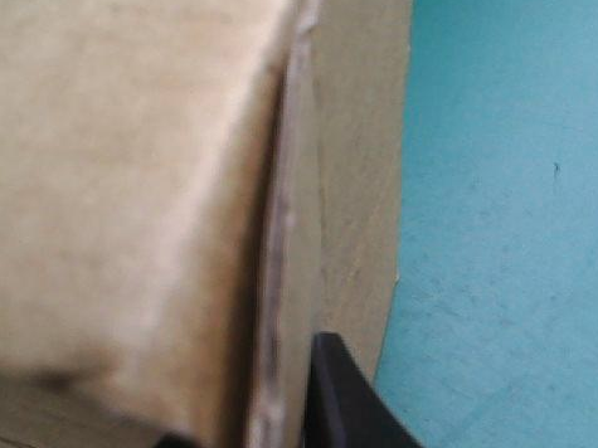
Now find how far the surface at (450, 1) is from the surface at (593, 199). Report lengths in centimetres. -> 11.0 cm
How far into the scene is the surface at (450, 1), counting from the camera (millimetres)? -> 285 mm
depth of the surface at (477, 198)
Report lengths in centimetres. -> 24.6 cm
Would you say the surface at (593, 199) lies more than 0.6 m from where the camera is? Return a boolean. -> false
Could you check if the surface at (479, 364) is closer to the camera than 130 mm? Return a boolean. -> false
